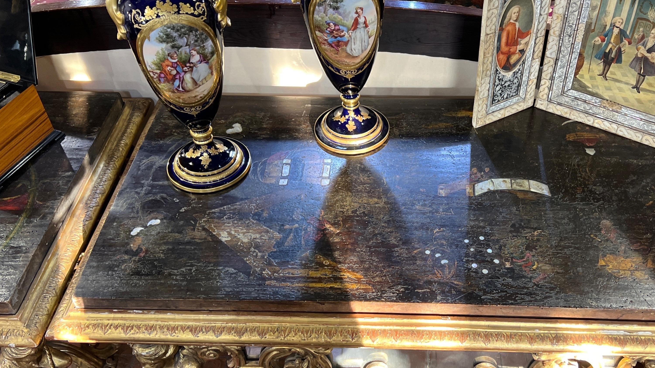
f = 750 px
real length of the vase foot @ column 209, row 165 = 128 mm.
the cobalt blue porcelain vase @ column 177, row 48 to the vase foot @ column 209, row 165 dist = 209 mm.
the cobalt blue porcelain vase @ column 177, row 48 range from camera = 973 mm.
